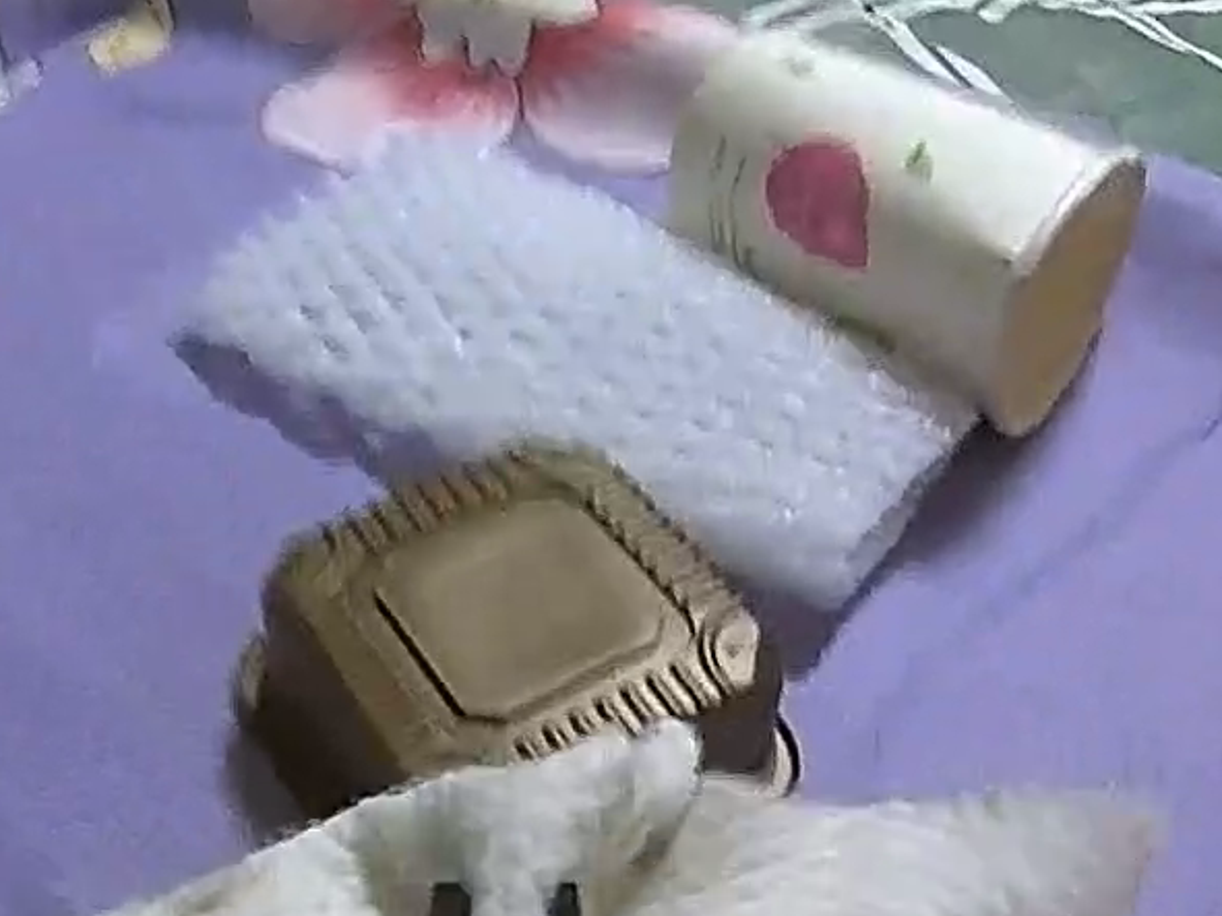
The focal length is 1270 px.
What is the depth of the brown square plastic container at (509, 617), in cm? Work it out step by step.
Real size ≈ 7.1 cm
Edges: (251, 648), (745, 605)
Size in pixels = √((745 − 251)² + (648 − 605)²) = 496 px
Distance from the camera = focal length × real size ÷ size in pixels = 1270 × 7.1 ÷ 496 = 18.2 cm
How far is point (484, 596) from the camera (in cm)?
17.5
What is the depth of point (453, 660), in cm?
16.8
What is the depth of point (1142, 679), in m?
0.199
